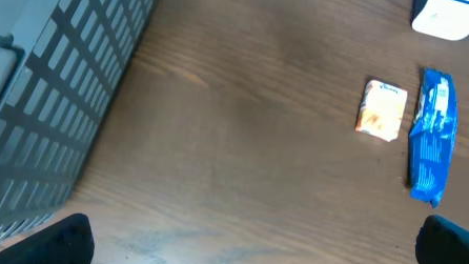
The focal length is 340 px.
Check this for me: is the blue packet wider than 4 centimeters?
yep
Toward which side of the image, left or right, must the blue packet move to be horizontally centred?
left
